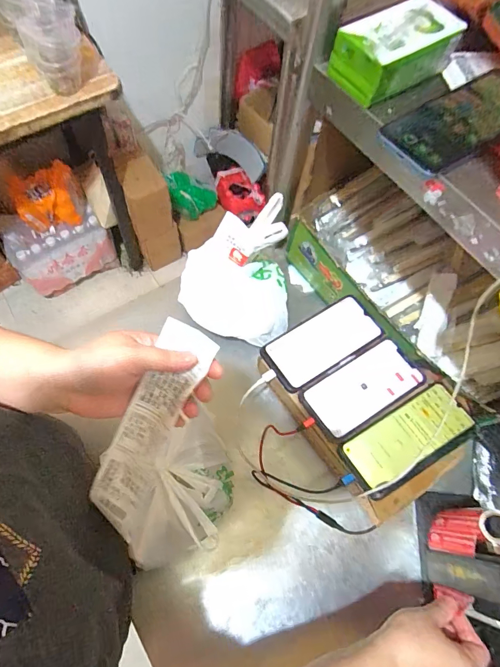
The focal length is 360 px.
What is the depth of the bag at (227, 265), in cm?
55.2
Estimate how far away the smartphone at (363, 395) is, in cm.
48.4
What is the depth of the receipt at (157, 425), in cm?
33.6
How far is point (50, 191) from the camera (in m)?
1.22
